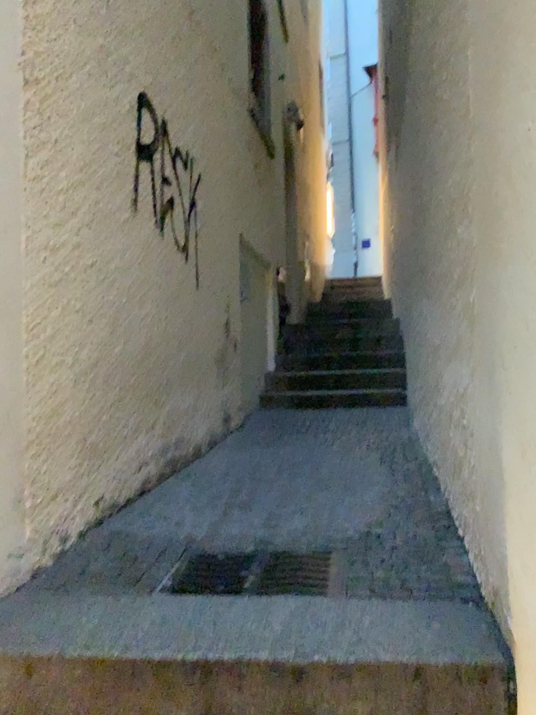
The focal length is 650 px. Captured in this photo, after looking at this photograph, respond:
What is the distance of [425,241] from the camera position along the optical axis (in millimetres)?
3333

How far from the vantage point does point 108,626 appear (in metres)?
1.60

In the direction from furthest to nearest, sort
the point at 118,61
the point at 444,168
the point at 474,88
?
the point at 118,61, the point at 444,168, the point at 474,88

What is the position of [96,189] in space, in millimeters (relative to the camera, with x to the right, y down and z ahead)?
(-659, -645, 2490)

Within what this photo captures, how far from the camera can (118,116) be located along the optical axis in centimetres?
269

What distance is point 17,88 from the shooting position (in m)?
1.90

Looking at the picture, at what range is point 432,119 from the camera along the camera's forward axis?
8.62 ft

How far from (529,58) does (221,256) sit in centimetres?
370

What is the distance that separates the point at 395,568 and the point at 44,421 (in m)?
1.18

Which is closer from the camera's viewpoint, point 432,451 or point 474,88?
point 474,88

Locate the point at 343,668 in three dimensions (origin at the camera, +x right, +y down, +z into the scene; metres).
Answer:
(0.16, 0.66, 1.38)

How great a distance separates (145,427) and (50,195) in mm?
1238

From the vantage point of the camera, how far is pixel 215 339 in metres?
4.41

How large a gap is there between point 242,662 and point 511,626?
57 centimetres

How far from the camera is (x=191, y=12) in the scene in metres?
4.01

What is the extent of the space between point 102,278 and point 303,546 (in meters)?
1.27

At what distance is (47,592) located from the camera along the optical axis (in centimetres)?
185

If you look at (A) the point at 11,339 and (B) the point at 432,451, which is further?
(B) the point at 432,451

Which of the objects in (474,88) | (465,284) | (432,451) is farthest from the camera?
(432,451)

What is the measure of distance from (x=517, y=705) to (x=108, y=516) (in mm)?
1775

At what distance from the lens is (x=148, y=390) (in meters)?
3.07

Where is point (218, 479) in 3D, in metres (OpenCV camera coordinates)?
(-0.25, 0.61, 3.25)
